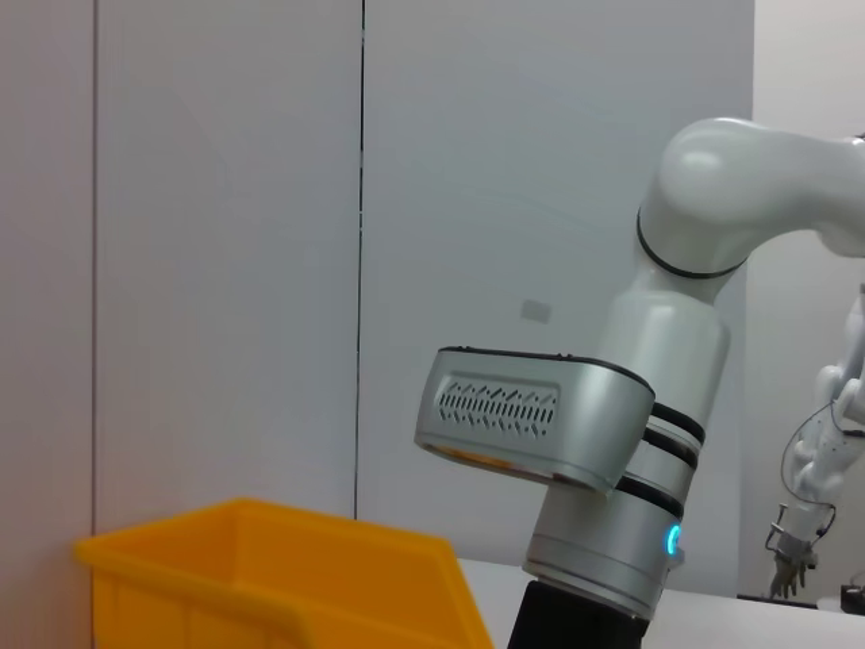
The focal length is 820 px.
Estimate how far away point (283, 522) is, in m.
0.582
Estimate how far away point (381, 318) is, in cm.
89.9
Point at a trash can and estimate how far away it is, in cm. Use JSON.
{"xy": [269, 567], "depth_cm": 58.7}
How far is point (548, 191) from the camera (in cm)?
84.7
